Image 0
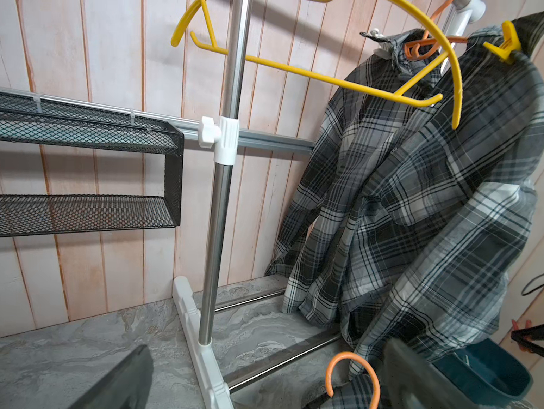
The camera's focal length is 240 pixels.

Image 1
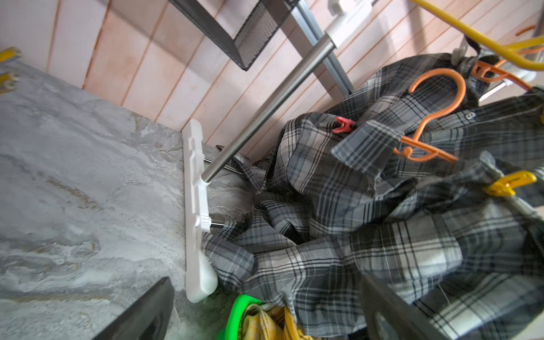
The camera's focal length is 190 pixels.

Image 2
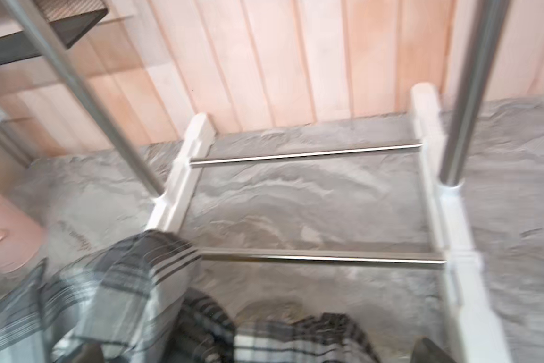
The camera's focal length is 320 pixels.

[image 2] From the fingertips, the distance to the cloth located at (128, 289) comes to 15.0 cm.
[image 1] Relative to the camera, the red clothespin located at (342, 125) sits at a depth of 34.4 cm.
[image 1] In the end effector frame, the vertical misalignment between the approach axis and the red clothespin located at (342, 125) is 0.7 cm up.
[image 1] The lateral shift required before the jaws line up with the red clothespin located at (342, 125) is 13.8 cm right.
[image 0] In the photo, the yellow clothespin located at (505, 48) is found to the right of the gripper.
